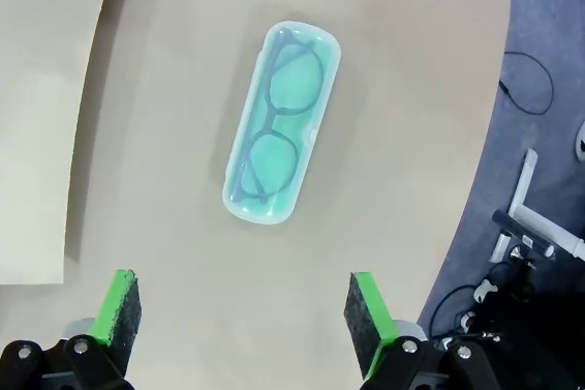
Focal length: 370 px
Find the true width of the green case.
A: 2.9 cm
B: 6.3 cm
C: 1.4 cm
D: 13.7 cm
B
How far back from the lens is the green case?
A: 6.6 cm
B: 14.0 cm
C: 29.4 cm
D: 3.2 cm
C
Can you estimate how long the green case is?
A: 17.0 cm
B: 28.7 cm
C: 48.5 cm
A
